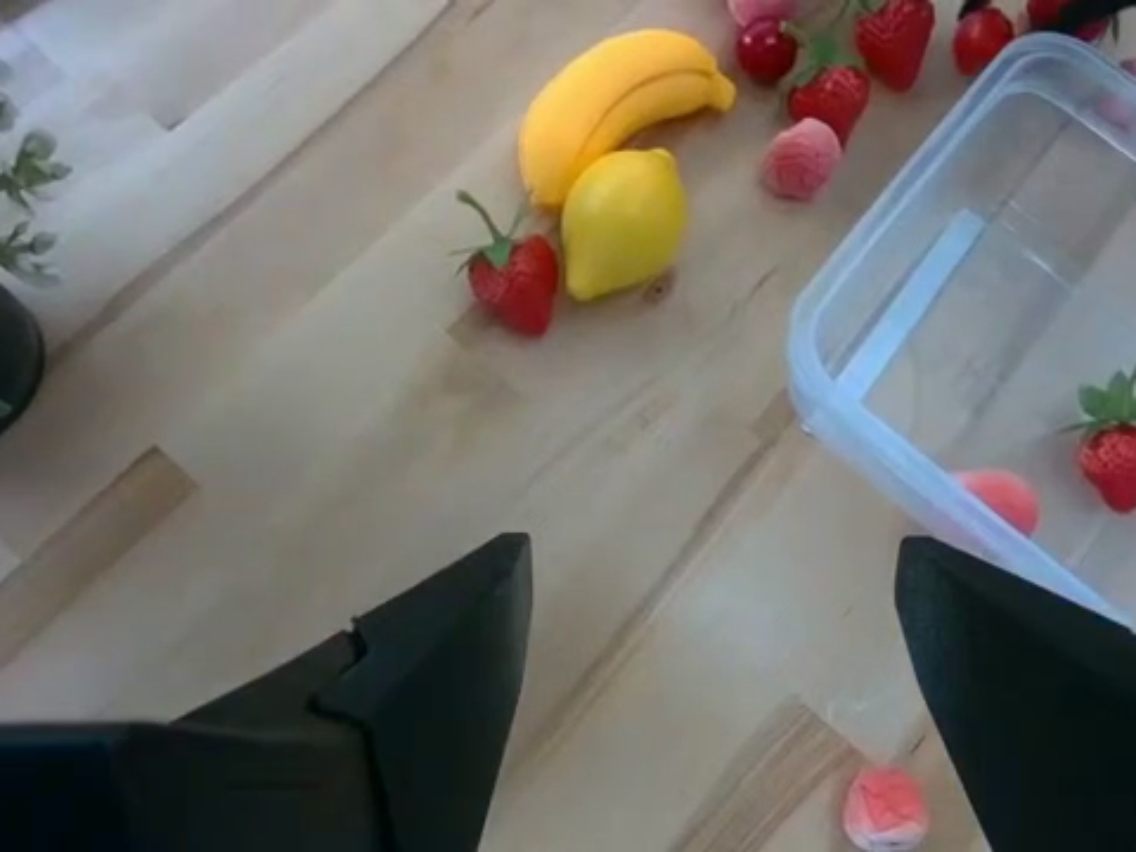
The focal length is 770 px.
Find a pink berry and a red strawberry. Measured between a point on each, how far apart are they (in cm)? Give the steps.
Pink berry: pixel (801, 157), depth ≈ 29.4 cm
Red strawberry: pixel (902, 48), depth ≈ 31.6 cm
Gap in the image plane ≈ 7.1 cm
Depth gap = 31.6 - 29.4 = 2.2 cm
Total distance = sqrt(gap in the image plane^2 + depth gap^2) = sqrt(7.1^2 + 2.2^2) = 7.4 cm
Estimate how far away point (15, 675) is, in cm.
23.9
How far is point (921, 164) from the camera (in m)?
0.244
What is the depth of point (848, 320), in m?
0.303
